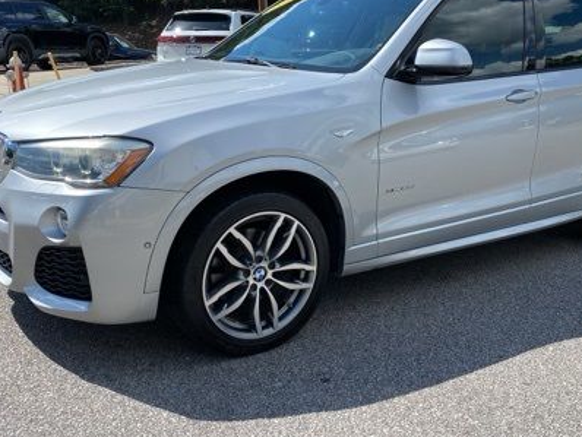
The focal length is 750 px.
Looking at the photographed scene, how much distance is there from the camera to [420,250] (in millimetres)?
4020

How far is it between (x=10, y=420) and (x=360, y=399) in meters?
1.39

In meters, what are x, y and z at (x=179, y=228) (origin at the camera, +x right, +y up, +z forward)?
(-0.48, -0.04, 3.25)

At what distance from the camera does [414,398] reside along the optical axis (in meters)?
3.14

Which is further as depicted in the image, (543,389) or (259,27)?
(259,27)

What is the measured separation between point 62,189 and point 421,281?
7.52 ft

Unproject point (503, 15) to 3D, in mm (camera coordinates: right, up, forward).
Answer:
(1257, 1202, 4310)

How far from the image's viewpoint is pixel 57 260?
322 centimetres

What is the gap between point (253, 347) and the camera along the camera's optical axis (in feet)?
11.6

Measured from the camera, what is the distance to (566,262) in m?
4.87

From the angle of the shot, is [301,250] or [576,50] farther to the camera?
[576,50]

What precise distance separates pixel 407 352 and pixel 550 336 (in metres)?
0.78

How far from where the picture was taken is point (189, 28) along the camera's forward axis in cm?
1611

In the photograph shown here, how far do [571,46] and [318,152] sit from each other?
2159 millimetres

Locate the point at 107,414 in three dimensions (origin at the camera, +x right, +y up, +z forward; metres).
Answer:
(-0.73, -0.79, 3.08)

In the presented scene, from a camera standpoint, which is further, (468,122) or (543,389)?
(468,122)

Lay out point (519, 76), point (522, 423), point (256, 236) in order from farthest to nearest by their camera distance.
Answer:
point (519, 76)
point (256, 236)
point (522, 423)

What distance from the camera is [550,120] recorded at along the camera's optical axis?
173 inches

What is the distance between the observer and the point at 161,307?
345cm

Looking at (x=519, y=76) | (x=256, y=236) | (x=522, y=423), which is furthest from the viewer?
(x=519, y=76)

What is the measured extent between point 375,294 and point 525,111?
1.39m

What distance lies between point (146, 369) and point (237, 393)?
492mm

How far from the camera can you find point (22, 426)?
3.00 m
